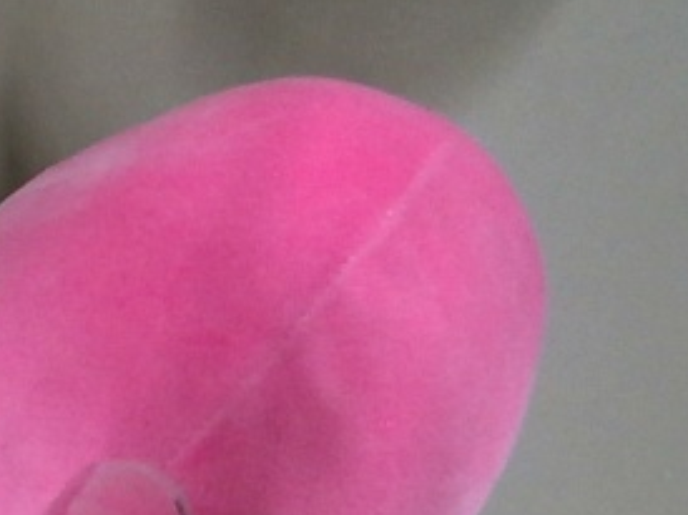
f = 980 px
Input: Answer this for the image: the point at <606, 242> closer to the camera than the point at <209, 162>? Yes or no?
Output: no
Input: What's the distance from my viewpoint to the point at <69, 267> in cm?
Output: 18.6
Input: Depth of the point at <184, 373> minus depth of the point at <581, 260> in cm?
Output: -28.2
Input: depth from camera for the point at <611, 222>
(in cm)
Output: 44.6
